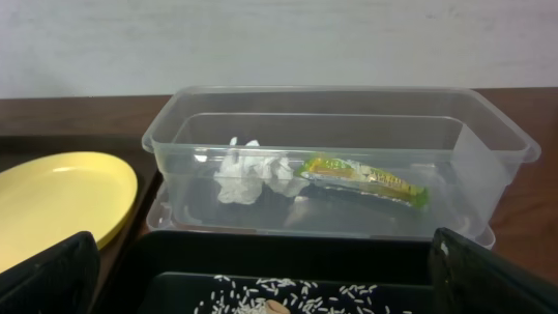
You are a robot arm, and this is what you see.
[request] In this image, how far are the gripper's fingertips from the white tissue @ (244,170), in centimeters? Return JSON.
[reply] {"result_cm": 19.1}
